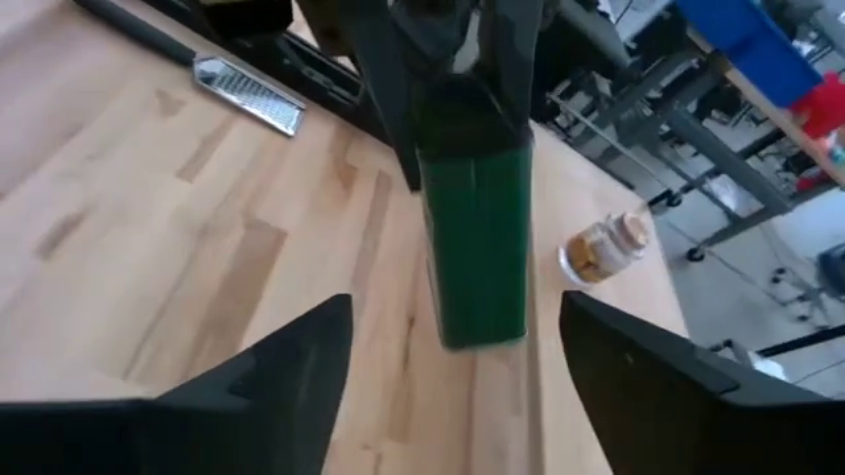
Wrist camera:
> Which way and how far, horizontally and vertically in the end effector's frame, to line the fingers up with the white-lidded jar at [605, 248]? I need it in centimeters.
Right: 12.7 cm, then down: 6.3 cm
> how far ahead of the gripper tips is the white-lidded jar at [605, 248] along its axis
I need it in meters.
0.199 m
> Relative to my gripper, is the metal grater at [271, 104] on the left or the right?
Left
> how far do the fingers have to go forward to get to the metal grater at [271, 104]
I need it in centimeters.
38.8 cm
